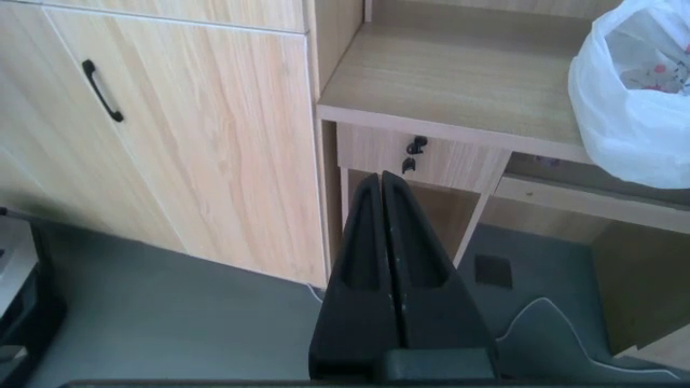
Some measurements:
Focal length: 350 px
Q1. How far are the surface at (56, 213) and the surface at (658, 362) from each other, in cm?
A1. 169.9 centimetres

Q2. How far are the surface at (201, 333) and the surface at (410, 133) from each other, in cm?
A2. 77.9 centimetres

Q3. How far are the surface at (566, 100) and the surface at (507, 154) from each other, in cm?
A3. 13.6 centimetres

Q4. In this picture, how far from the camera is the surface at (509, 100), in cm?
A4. 56.4 centimetres

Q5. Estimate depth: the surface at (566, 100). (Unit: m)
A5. 0.566 metres

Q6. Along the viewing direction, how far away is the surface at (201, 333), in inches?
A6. 37.2 inches

